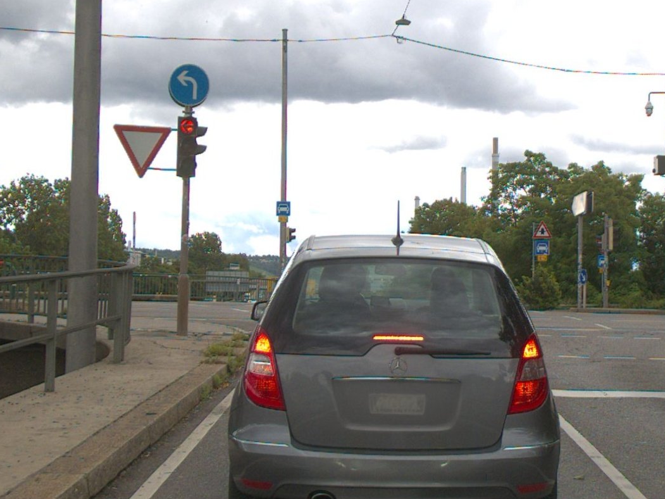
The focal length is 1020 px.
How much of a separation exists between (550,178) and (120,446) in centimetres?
6690

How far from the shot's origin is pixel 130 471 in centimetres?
688

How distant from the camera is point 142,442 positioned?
721 centimetres

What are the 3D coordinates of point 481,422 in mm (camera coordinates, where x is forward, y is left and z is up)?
(5003, -734, -812)

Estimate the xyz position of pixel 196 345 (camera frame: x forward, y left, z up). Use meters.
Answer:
(14.11, 1.85, -1.24)

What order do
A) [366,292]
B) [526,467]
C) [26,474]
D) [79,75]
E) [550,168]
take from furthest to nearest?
[550,168]
[79,75]
[366,292]
[26,474]
[526,467]

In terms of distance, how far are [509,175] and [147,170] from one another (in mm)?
59950

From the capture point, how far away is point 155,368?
37.1 feet

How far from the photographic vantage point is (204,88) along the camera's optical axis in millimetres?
15458

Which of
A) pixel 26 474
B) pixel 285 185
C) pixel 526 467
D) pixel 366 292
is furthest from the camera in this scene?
pixel 285 185

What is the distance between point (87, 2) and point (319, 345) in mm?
7797

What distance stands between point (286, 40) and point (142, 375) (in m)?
37.7

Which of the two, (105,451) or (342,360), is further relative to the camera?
(105,451)

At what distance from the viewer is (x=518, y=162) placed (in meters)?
73.5

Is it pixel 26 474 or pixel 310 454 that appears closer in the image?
pixel 310 454

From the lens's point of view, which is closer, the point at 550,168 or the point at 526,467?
the point at 526,467

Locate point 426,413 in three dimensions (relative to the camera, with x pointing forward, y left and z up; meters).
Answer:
(5.15, -0.48, -0.79)

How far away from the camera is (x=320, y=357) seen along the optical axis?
5.06m

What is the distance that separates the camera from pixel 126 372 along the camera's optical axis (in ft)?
35.7

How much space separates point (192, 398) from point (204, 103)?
715 cm

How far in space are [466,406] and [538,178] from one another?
67562 mm

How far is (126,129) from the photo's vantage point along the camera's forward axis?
49.9 feet

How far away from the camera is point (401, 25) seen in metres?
32.9
